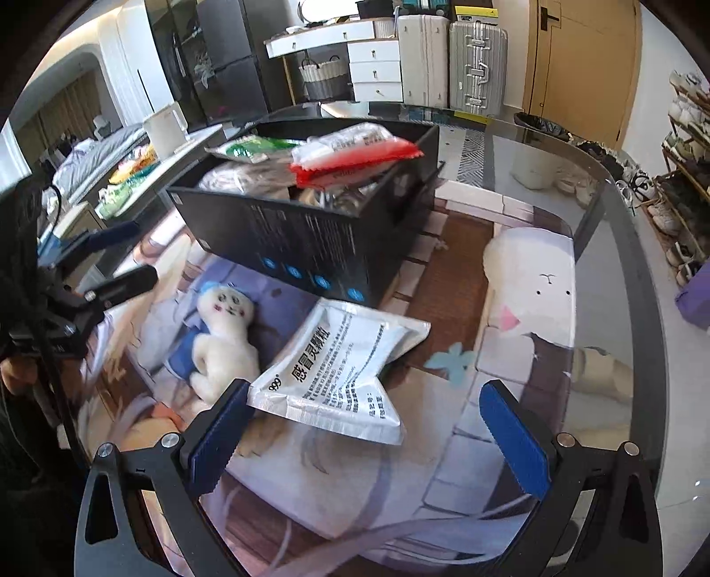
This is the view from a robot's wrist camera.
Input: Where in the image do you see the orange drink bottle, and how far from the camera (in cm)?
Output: Not in the image
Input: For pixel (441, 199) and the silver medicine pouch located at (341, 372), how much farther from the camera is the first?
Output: 9.3 cm
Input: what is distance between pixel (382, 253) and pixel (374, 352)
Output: 5.0 cm
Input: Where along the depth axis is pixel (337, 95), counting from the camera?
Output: 156.0 cm
